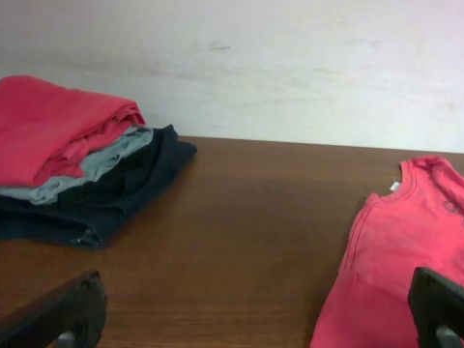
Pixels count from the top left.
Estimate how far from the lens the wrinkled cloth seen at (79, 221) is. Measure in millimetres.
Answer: Approximately 335 mm
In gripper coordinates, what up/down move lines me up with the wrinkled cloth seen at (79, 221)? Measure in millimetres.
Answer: Down by 121 mm
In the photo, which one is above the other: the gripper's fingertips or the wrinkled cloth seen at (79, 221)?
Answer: The wrinkled cloth seen at (79, 221)
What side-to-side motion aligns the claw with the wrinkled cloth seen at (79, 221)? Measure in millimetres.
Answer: Left by 194 mm
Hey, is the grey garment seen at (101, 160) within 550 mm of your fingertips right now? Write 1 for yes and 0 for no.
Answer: 1
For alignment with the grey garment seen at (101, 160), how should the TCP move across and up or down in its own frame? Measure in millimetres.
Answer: Left by 204 mm and down by 88 mm
